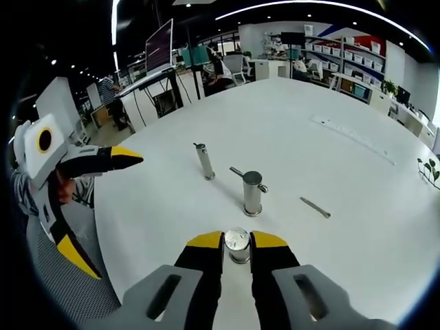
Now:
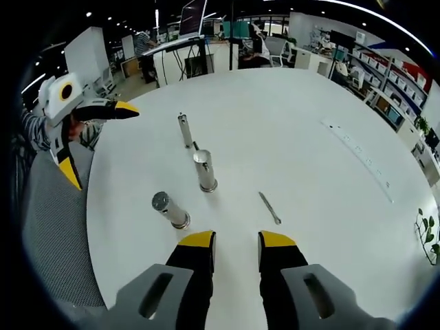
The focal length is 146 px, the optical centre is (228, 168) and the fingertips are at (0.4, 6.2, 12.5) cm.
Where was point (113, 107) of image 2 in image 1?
[109, 155]
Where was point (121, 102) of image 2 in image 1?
[116, 148]
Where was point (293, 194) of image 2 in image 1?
[326, 188]
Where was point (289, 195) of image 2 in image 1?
[324, 190]
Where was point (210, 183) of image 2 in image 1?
[257, 206]
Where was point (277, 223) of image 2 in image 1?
[327, 217]
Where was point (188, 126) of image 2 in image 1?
[207, 156]
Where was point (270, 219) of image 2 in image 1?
[319, 217]
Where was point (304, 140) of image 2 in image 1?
[309, 141]
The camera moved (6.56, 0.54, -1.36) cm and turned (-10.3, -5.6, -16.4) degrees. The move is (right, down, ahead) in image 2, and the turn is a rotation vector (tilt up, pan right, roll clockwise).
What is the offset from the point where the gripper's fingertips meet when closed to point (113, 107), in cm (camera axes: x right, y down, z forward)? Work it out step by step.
Match in image 1: (109, 155)
Lens distortion: too large to triangulate
Depth ≈ 16.9 cm
Right of the camera ≈ -19.0 cm
Down from the camera ≈ -10.0 cm
From the fingertips = (right, down, depth) − fingertips = (-19.0, -10.0, 16.9) − (0.4, 6.2, 12.5) = (-19.4, -16.2, 4.4) cm
If I closed now, would that point be between the fingertips? no
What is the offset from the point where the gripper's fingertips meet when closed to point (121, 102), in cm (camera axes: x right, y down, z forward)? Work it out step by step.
Match in image 1: (116, 148)
Lens distortion: too large to triangulate
Depth ≈ 17.9 cm
Right of the camera ≈ -18.2 cm
Down from the camera ≈ -11.1 cm
From the fingertips = (right, down, depth) − fingertips = (-18.2, -11.1, 17.9) − (0.4, 6.2, 12.5) = (-18.6, -17.3, 5.4) cm
If I closed now, would that point be between the fingertips? no
